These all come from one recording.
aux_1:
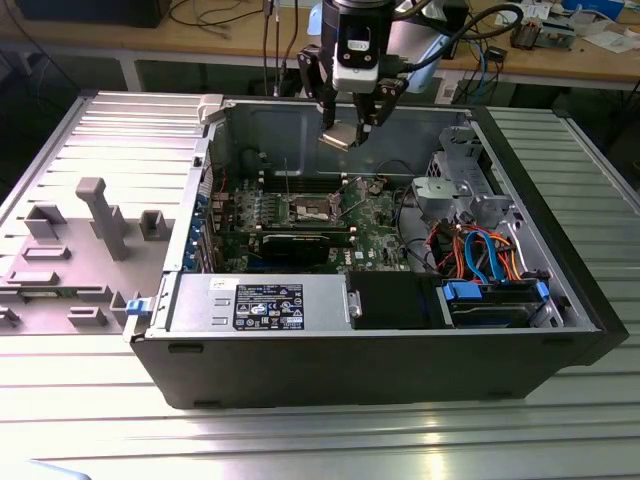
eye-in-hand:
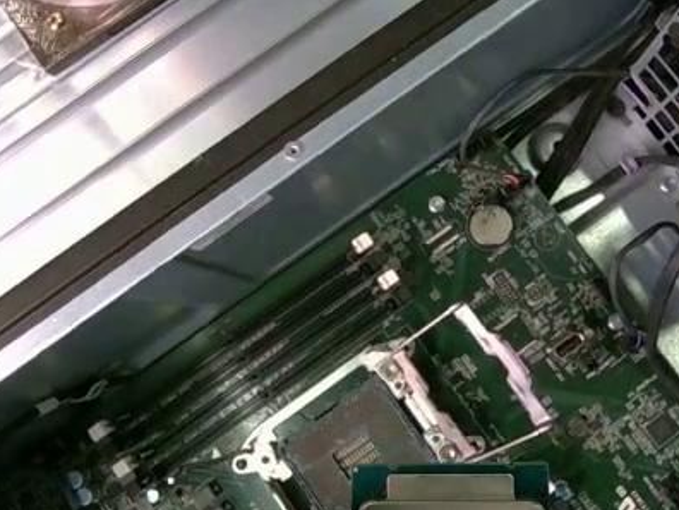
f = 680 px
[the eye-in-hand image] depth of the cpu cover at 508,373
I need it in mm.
311 mm

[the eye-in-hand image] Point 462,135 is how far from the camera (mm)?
313 mm

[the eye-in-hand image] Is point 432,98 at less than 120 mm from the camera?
no

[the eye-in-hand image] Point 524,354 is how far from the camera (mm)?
313 mm

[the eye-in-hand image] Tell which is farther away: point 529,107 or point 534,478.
point 529,107

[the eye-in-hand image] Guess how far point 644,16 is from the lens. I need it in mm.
311 mm

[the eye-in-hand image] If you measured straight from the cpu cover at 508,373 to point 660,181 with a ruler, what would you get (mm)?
123 mm

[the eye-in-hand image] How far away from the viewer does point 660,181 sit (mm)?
324 mm

